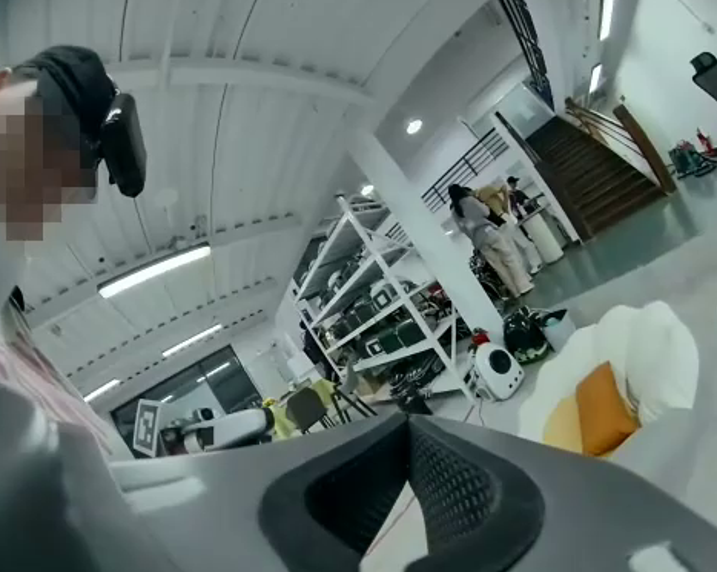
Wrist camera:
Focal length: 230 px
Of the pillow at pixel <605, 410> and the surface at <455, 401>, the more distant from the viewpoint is the surface at <455, 401>.
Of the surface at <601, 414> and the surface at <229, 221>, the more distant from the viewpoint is the surface at <229, 221>.
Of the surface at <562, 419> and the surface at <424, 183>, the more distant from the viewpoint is the surface at <424, 183>.
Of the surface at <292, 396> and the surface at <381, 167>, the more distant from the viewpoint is the surface at <292, 396>.
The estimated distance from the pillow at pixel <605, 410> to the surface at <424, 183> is 8.42 meters.
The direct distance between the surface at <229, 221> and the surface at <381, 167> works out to 1.85 meters.
